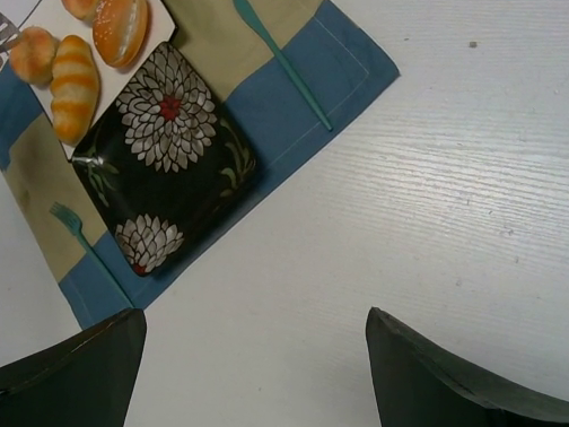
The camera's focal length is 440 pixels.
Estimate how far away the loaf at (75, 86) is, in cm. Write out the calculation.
Real size ≈ 13.0 cm
Edges: (75, 35), (75, 145)
Apparent size = 145 − 35 = 110 px
Distance = focal length × real size / apparent size = 440 × 13.0 / 110 = 52.0 cm
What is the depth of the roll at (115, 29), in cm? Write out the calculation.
Real size ≈ 5.6 cm
Edges: (93, 29), (146, 29)
Apparent size = 146 − 93 = 53 px
Distance = focal length × real size / apparent size = 440 × 5.6 / 53 = 46.5 cm
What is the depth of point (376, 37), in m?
0.391
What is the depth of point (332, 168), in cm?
41.3
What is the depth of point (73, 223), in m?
0.566
